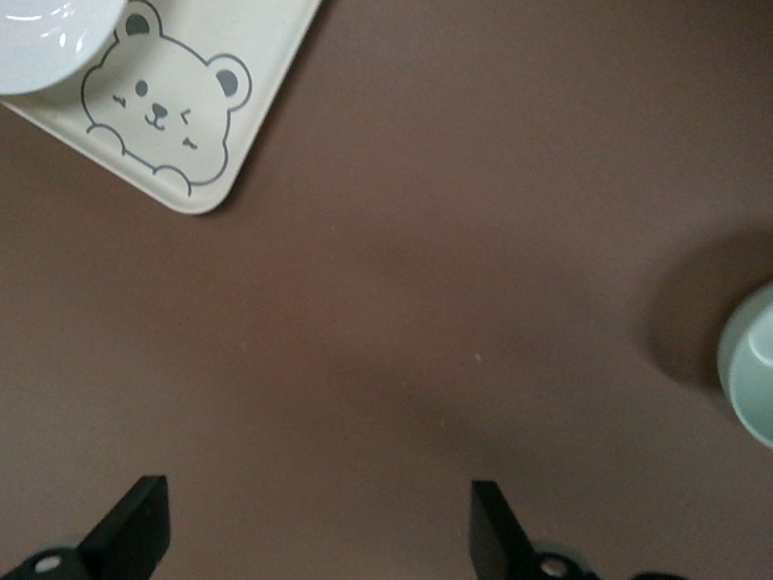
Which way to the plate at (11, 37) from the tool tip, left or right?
Left

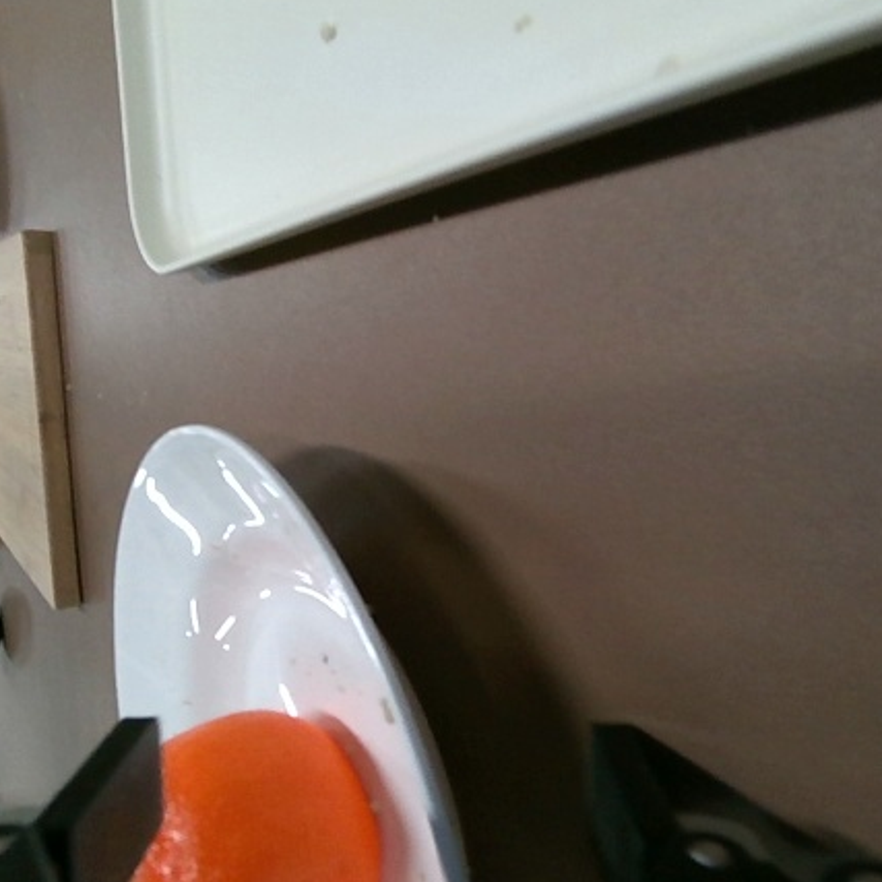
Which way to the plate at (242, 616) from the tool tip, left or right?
Left

